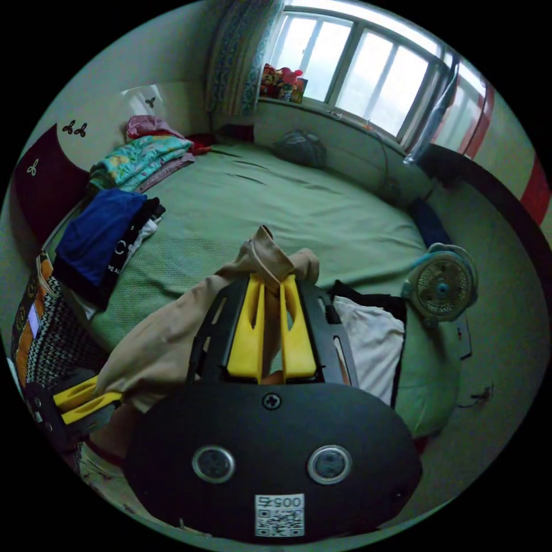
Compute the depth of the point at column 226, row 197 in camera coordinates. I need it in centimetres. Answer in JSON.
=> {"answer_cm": 64.2}
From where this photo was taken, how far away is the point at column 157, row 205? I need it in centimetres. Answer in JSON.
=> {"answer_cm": 46.0}
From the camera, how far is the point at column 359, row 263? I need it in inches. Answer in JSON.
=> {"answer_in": 23.2}
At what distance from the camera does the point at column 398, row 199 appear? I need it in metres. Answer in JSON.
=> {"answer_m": 1.119}
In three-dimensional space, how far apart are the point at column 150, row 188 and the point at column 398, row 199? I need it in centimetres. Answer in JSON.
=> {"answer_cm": 187.5}
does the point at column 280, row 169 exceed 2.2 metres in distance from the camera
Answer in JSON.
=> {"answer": false}
